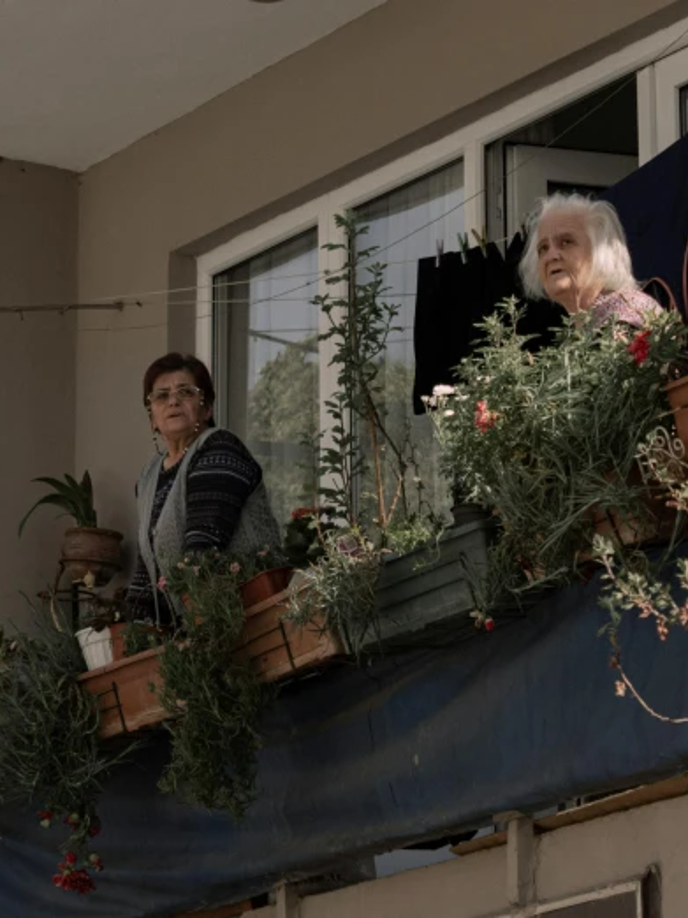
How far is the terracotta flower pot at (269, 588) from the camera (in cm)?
1451.9
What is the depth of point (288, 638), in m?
14.16
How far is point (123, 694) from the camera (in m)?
15.21
